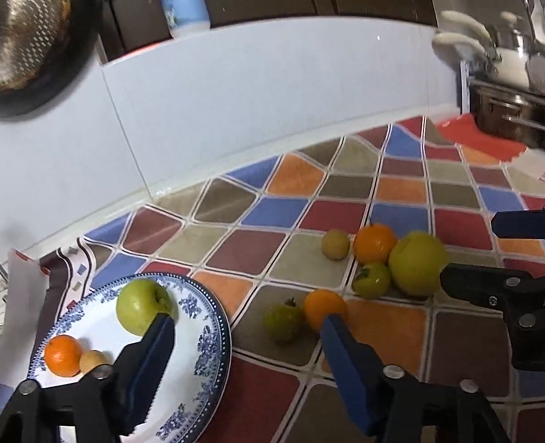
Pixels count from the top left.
**how far away is the large yellow-green fruit at 417,262 from the camera in this shot
Use centimeters. Roughly is fine.**
18

**What's the depth of the spot at 106,404 in this frame (centimeters)? Roughly is fine.**
5

**In the actual world, the blue-and-white plate at 204,359 is how far from the green apple at 143,306 (centimeters)? Roughly is fine.**
6

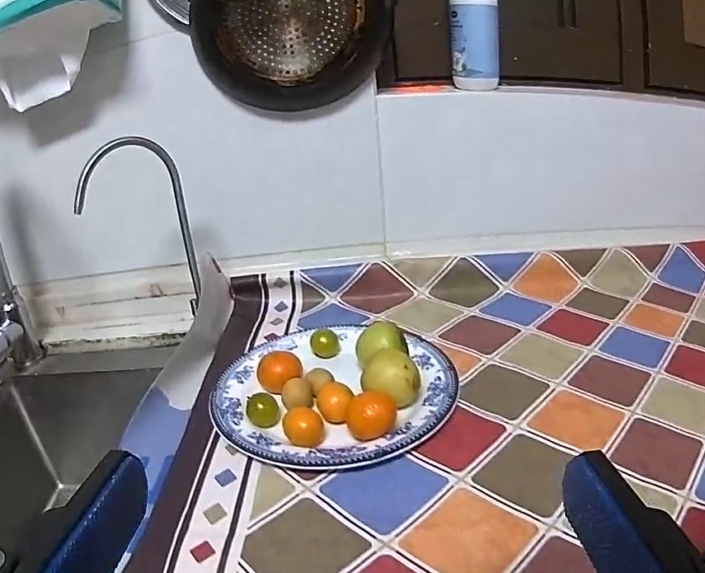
**how far away is the spot at 414,60 from the camera in this shot
Use centimeters. Roughly is fine.**
62

**What's the depth of the spot at 157,302 in this frame (centimeters)? Roughly is fine.**
65

**In the actual world, the diamond-patterned multicoloured cloth at 525,492 is how far from the blue-and-white patterned ceramic plate at 438,410 (centimeters)? Roughly is fine.**
10

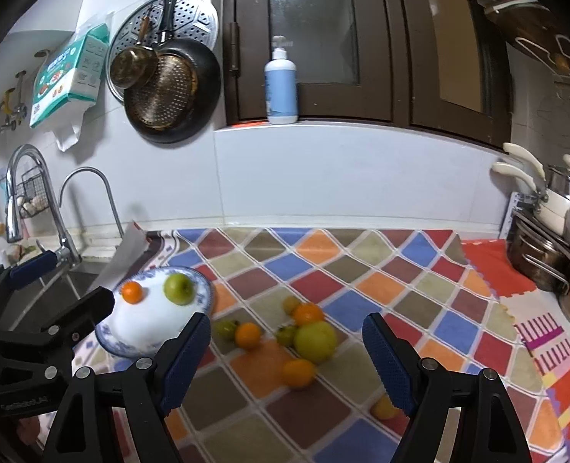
**how far away is the green apple at 179,289 from the camera in this shot
Use centimeters. Roughly is fine.**
33

**What's the depth of the orange at 132,293 in this frame (centimeters)? Roughly is fine.**
33

**In the actual world, the large yellow-green apple at 316,340 is how far from the pump bottle at 280,86 (centimeters)? Roughly is fine.**
42

